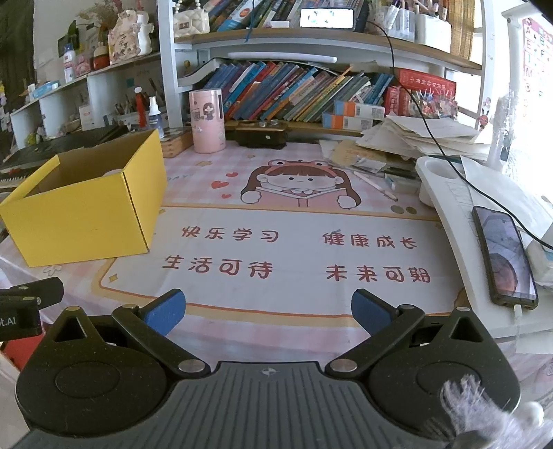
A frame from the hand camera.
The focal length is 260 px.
1. What's the camera depth reading for the spot at (x=238, y=171)? Tell me briefly.
I'd estimate 0.53 m.
2. farther from camera: the spot at (x=108, y=324) or the spot at (x=136, y=89)? Tell me briefly.
I think the spot at (x=136, y=89).
3. What's the z-distance of the spot at (x=467, y=225) from the camera? Tell me briefly.
Roughly 0.27 m from the viewpoint.
4. What's the depth to the spot at (x=118, y=246)? Tell me briefly.
0.30 m.
5. Kindly provide the distance between the spot at (x=467, y=225) and the spot at (x=253, y=99). Tell me briefly.
Around 0.68 m.
6. the depth at the spot at (x=228, y=135)? Tell me briefly.
The spot at (x=228, y=135) sits about 0.71 m away.
7. In the actual world, the spot at (x=136, y=89) is how far from the spot at (x=228, y=135)? Tell me briefly.
Somewhere around 0.36 m.
8. Not the pixel distance, the real one: how far is the spot at (x=108, y=324) from the spot at (x=238, y=171)? Tell me briefly.
My estimate is 0.48 m.
